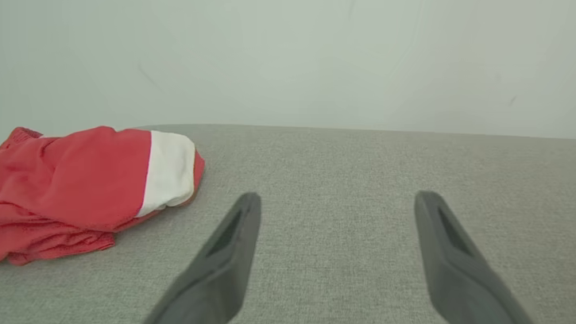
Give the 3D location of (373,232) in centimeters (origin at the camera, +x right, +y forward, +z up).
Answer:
(6.3, 27.4, -5.1)

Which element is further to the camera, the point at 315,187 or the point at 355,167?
the point at 355,167

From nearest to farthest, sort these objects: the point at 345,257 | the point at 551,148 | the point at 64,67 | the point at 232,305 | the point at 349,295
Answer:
the point at 232,305 → the point at 349,295 → the point at 345,257 → the point at 551,148 → the point at 64,67

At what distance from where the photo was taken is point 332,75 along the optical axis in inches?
23.74

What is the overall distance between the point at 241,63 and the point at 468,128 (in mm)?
379

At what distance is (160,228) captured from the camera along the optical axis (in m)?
0.30

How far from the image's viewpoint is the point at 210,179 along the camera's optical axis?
0.36 meters

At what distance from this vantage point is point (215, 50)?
612mm

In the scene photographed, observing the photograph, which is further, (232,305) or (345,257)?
(345,257)

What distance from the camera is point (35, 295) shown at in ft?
0.83

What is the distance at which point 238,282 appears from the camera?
8.5cm

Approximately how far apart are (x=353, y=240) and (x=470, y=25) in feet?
1.45

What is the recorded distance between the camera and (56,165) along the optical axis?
1.011ft

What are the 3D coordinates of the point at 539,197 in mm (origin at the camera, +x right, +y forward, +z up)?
(216, 305, -29)

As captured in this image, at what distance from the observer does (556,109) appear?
0.58m

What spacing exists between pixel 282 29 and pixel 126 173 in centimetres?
36.7

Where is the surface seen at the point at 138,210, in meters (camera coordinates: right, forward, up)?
(-0.105, 0.284, -0.034)

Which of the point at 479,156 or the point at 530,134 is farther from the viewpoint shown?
the point at 530,134

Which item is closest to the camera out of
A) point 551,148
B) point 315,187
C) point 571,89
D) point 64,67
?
point 315,187

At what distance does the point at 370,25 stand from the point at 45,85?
52.6 centimetres

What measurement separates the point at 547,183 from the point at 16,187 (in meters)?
0.43

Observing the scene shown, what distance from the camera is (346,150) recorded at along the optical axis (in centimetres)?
39.8

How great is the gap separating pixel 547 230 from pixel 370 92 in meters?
0.38
